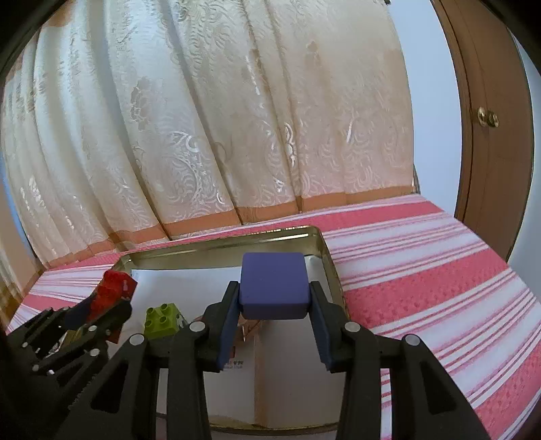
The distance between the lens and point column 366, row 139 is 304 millimeters.
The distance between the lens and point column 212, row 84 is 258 millimeters.
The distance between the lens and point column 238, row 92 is 258 millimeters.
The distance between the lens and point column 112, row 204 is 339 millimeters.
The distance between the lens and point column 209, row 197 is 347 millimeters.
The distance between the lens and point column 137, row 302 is 231 millimeters.
